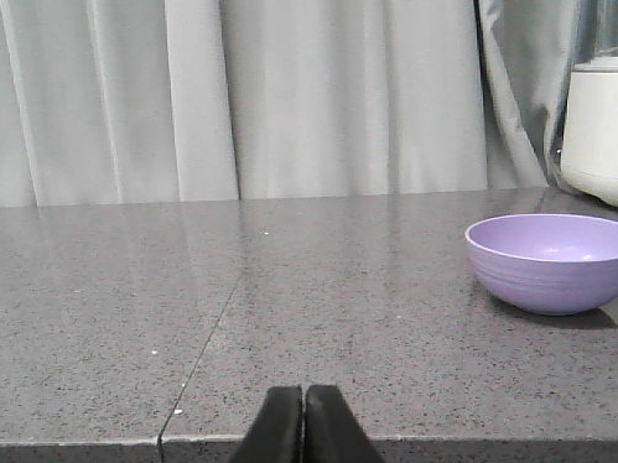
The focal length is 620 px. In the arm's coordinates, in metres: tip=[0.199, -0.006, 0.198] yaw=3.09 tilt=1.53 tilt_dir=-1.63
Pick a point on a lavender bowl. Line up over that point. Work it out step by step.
Lavender bowl: at (551, 265)
Where the gripper would land: (306, 432)
Gap right in the image ≈ 0.176 m
Gap up in the image ≈ 0.299 m
Image right, in the arm's axes = (cos(yaw), sin(yaw)) = (cos(3.09), sin(3.09)) = (-0.999, 0.052)
Image up, in the arm's axes = (-sin(yaw), cos(yaw)) = (-0.052, -0.999)
Move = gap right × image right + gap up × image up = 0.176 × (-0.999, 0.052) + 0.299 × (-0.052, -0.999) = (-0.191, -0.290) m
Target = tip + move = (0.199, -0.006) + (-0.191, -0.290) = (0.008, -0.296) m
Distance to move = √((-0.191)² + (-0.290)²) = 0.347 m
Lined up before moving (within 0.02 m)? 0.347 ≥ 0.02, so no
